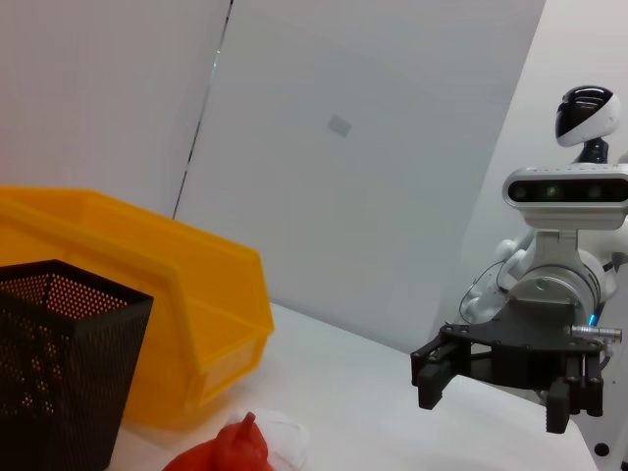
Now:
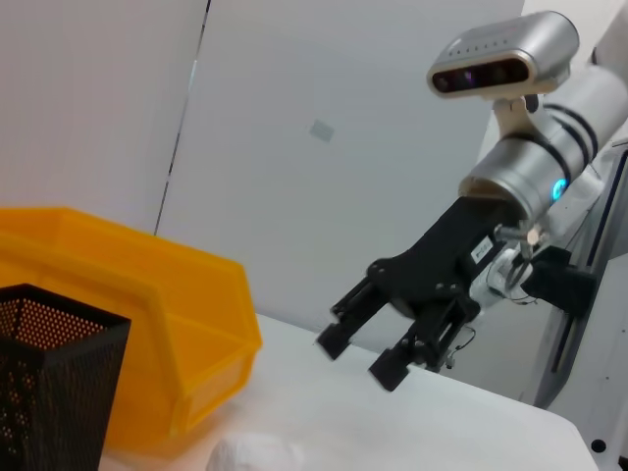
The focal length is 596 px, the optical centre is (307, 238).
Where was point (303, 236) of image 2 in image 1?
[317, 228]
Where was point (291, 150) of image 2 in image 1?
[309, 143]
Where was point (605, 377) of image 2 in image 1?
[612, 381]
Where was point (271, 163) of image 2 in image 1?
[288, 155]
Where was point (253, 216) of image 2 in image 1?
[269, 206]
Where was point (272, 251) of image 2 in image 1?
[286, 241]
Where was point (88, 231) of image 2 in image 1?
[111, 213]
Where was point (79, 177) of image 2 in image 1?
[103, 161]
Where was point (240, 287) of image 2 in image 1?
[255, 274]
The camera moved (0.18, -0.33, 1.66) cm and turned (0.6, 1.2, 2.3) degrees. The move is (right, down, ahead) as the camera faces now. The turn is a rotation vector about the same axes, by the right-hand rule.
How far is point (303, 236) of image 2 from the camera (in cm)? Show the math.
Match in image 1: (317, 228)
Lens distortion: small
With the camera's turn undone = (317, 228) rotated by (-0.6, -1.2, -2.3) degrees = (304, 234)
Disparity in y = 234 - 236 = -2 px, too small to triangulate
Depth by eye: about 81.2 cm
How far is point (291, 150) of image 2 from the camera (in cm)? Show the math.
Match in image 1: (309, 143)
Lens distortion: small
With the camera's turn undone = (309, 143) rotated by (-0.6, -1.2, -2.3) degrees = (293, 150)
Disparity in x = 293 - 291 = 2 px, too small to triangulate
Depth by eye: about 80.3 cm
